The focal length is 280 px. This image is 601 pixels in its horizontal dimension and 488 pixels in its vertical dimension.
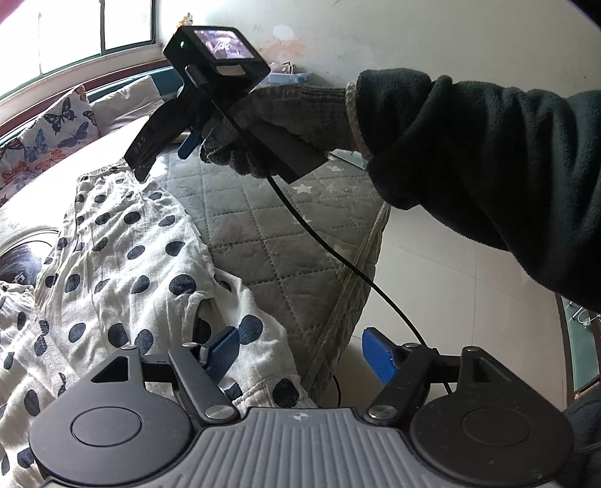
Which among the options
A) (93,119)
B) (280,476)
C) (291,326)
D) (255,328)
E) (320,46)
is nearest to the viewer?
(280,476)

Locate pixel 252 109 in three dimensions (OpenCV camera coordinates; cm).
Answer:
(-4.0, -12.5, 19.9)

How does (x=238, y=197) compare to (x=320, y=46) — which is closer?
(x=238, y=197)

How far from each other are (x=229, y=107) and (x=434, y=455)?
0.252 metres

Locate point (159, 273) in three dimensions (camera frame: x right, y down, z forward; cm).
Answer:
(-11.9, 0.7, 21.3)

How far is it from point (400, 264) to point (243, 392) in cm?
123.3

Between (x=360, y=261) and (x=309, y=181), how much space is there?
14.0 centimetres

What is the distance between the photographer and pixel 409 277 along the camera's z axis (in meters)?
1.214

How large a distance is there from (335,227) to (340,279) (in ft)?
0.213

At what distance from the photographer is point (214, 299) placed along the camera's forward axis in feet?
0.664

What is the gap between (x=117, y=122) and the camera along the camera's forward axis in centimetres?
137.2

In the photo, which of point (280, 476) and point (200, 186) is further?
point (200, 186)

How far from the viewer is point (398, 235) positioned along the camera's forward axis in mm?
1418

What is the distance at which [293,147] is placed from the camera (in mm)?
220

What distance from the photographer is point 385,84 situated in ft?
0.515

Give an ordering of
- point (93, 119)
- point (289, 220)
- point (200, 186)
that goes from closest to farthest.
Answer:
point (289, 220)
point (200, 186)
point (93, 119)

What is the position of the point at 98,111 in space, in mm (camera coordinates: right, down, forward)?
(-1332, -1006, 1272)

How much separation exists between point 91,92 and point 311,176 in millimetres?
2058

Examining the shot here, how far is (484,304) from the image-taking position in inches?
44.16

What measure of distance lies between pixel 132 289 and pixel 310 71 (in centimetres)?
204.4

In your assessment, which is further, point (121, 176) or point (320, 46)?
point (320, 46)

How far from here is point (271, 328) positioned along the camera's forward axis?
0.179m

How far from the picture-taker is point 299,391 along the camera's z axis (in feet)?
0.508
